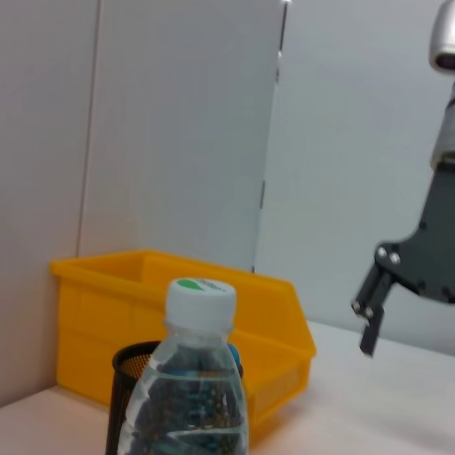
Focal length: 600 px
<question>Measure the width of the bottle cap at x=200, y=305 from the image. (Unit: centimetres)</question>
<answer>The bottle cap at x=200, y=305: about 3.1 cm.</answer>
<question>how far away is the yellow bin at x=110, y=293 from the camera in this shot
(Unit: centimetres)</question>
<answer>Roughly 52.2 cm from the viewpoint.</answer>
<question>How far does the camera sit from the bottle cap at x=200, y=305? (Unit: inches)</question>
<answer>About 10.4 in.</answer>
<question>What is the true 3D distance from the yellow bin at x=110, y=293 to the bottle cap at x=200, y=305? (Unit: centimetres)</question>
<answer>Close to 27.6 cm.</answer>
